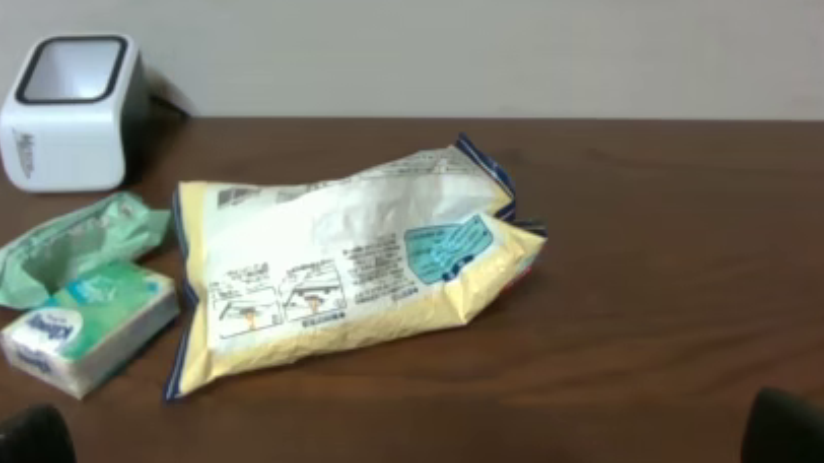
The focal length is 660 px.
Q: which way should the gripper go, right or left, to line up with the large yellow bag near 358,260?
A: Left.
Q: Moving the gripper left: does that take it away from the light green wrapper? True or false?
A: False.
